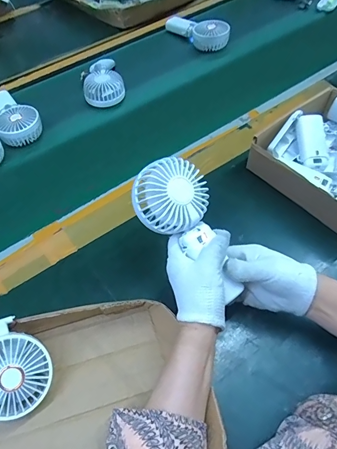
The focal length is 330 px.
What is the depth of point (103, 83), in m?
0.711
